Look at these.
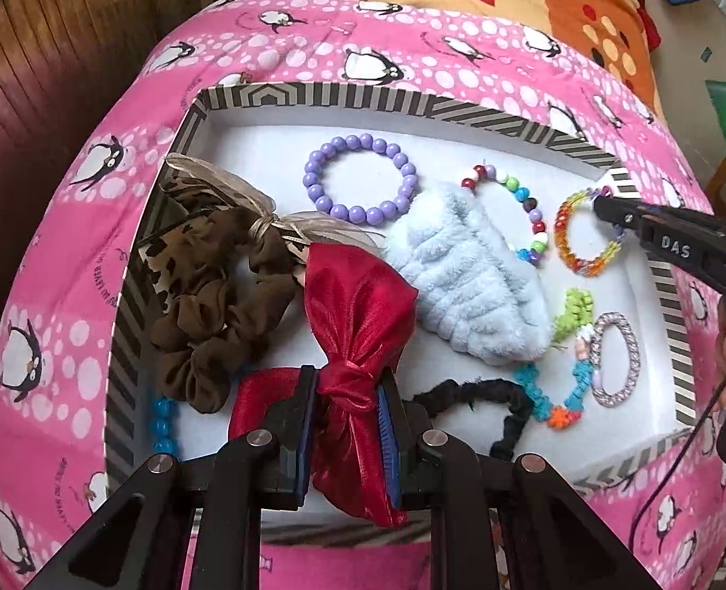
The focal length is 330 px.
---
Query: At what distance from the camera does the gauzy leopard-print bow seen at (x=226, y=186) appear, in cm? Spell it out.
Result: thirteen centimetres
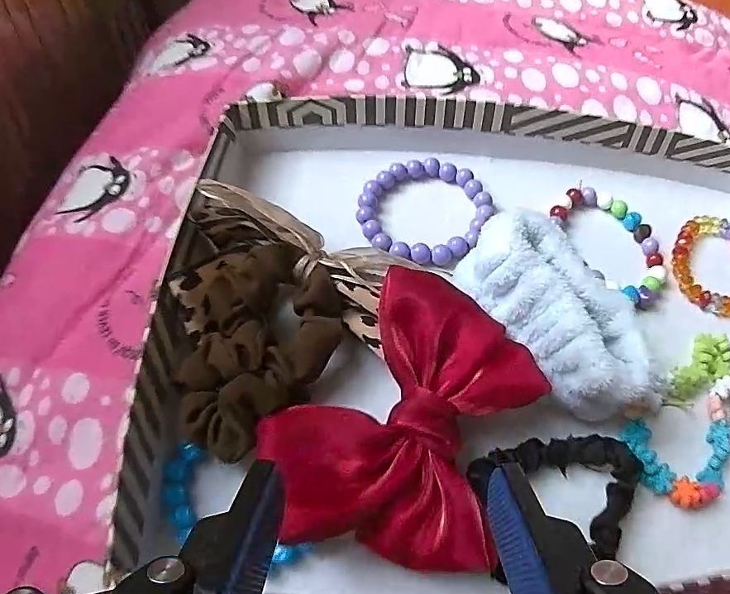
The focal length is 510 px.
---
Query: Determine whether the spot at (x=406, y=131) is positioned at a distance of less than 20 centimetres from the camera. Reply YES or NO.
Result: NO
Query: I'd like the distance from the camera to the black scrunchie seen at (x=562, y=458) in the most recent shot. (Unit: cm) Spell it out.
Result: seventeen centimetres
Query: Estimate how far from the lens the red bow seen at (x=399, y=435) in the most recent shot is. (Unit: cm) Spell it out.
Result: sixteen centimetres
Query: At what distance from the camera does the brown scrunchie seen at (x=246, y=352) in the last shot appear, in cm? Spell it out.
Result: eighteen centimetres
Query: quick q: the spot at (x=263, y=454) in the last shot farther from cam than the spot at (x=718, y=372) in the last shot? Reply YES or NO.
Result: NO
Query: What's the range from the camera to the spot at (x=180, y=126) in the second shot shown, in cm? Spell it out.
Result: twenty-eight centimetres
